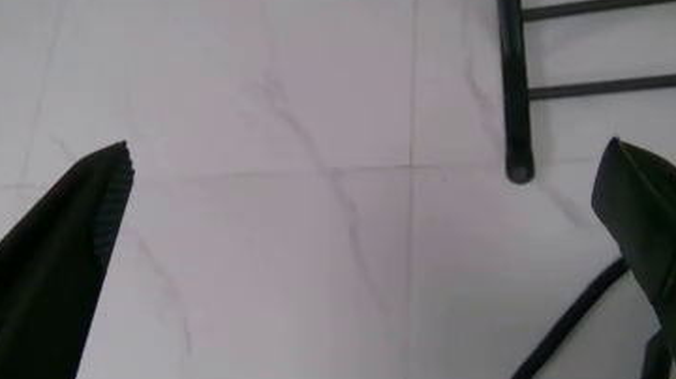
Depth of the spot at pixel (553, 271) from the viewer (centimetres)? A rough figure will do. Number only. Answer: 87
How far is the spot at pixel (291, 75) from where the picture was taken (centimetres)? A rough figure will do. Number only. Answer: 109
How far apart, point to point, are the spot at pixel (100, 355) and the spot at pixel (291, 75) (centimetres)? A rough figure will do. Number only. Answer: 59
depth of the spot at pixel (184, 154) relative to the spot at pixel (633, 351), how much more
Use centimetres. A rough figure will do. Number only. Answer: 29
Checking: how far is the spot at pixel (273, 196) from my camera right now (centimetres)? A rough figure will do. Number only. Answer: 103
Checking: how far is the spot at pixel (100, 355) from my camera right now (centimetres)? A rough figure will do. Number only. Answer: 103
